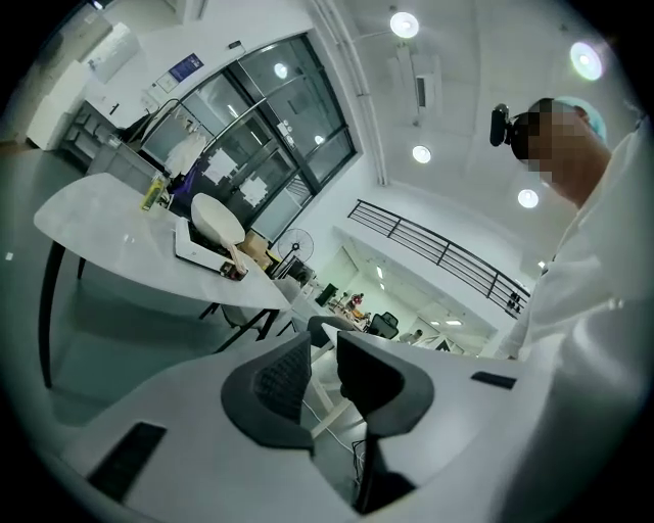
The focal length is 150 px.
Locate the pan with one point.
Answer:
(215, 217)

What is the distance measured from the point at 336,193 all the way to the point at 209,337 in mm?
4178

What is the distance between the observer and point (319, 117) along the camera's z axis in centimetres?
293.9

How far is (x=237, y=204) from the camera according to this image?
2797 millimetres

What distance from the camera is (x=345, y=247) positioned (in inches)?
229.79

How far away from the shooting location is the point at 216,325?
3.921 ft

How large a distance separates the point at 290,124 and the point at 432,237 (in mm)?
4384

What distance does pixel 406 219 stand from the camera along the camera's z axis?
13.323 ft

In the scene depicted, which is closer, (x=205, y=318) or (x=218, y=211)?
(x=218, y=211)

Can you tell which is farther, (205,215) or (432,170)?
(432,170)

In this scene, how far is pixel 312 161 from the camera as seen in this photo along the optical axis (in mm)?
3502

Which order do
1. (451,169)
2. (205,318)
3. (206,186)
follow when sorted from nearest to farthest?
(205,318) → (206,186) → (451,169)

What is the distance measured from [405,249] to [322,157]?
326.0 cm

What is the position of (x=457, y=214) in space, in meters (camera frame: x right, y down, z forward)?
(3.770, -1.313, 3.554)

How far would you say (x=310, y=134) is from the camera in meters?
3.051

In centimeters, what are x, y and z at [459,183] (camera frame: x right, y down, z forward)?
(359.1, -205.9, 313.7)

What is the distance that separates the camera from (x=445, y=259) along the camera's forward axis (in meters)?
3.285

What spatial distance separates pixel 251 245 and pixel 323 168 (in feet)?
9.082
